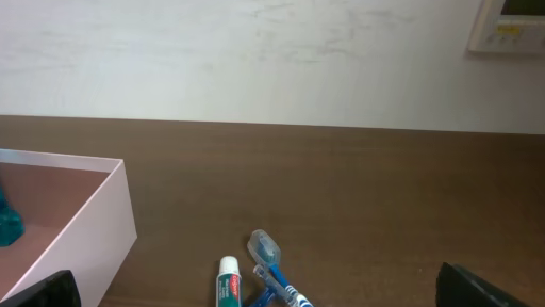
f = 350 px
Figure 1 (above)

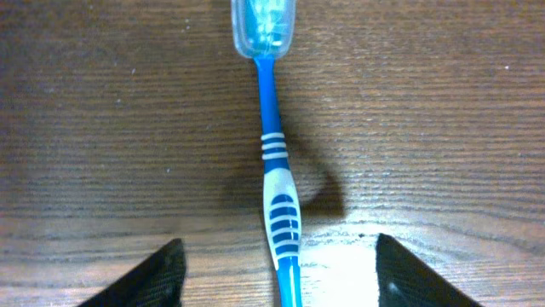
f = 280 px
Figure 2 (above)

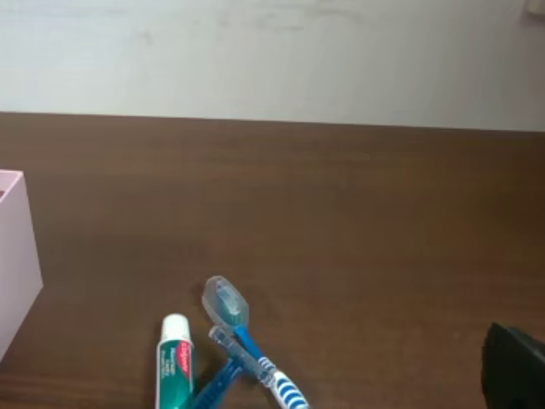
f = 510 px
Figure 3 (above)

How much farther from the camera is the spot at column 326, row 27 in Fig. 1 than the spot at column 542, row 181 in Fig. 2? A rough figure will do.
0.44m.
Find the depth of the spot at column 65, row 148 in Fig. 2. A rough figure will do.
0.10m.
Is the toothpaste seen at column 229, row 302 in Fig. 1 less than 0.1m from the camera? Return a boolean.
False
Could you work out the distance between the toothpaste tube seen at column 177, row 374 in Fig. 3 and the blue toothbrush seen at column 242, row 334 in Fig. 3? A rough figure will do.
0.06m.
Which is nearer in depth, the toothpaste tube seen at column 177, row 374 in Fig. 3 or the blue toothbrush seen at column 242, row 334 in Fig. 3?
The toothpaste tube.
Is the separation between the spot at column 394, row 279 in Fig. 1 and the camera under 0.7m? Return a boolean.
True
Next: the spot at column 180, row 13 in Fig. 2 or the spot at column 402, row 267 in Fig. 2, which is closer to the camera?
The spot at column 402, row 267 in Fig. 2.
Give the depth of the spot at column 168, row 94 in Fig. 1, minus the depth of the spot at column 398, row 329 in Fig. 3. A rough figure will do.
0.25m.
